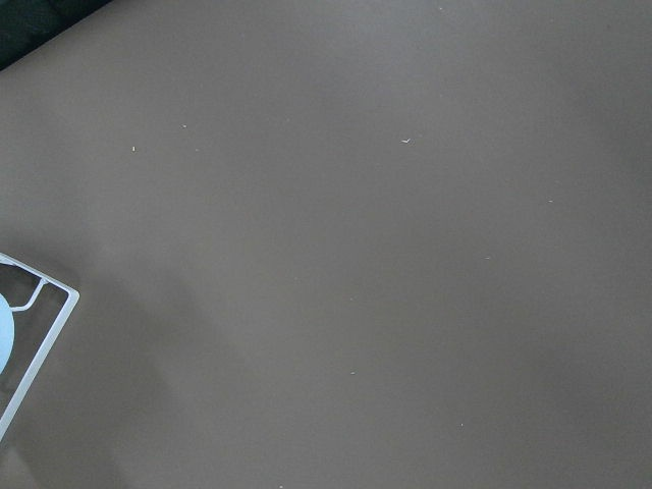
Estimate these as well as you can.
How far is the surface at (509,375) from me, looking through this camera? 37.4cm
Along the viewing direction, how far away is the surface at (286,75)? 40.9cm
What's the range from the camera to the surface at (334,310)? 37.9cm
